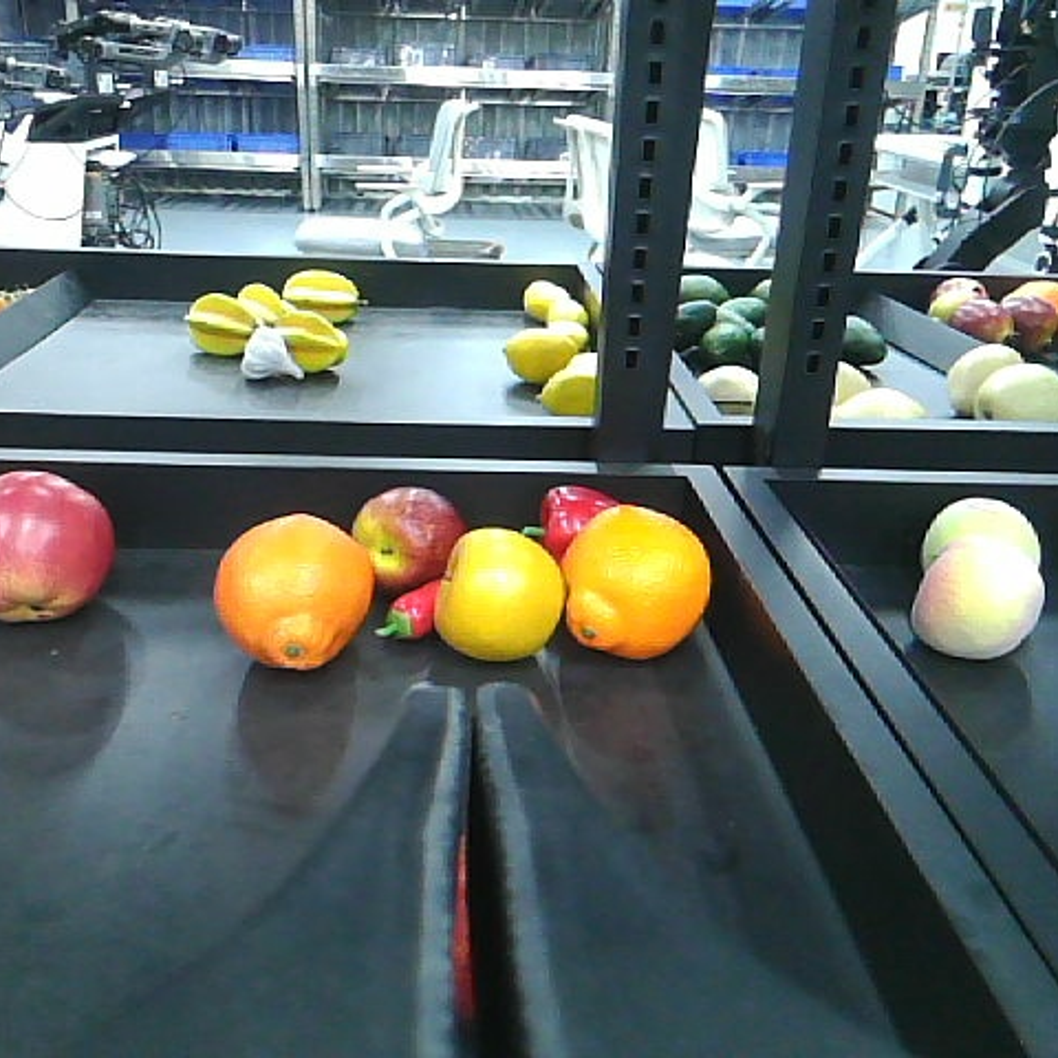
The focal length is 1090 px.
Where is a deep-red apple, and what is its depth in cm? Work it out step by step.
Pixel: (34, 534)
Opposite edges: (35, 472), (35, 620)
Span in pixels = 620 - 472 = 148 px
Real span ≈ 9.4 cm
Depth = focal length × real span / span in pixels = 1090 × 9.4 / 148 = 69.2 cm
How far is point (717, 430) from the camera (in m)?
0.904
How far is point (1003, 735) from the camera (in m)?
0.627
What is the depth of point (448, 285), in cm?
156.3
